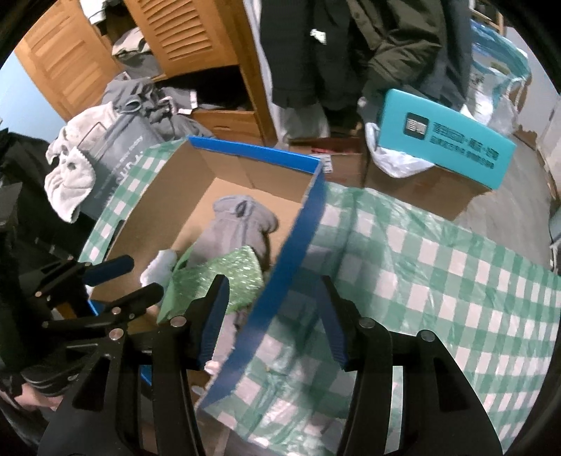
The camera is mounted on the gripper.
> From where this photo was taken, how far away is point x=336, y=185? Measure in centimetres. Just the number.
32.5
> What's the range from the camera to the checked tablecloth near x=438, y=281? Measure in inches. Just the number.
9.2
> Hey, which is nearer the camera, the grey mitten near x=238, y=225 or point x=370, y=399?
point x=370, y=399
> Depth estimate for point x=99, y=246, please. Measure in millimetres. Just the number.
411
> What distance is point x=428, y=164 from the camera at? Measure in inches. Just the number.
14.4
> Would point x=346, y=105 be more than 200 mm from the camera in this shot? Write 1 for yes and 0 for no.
1
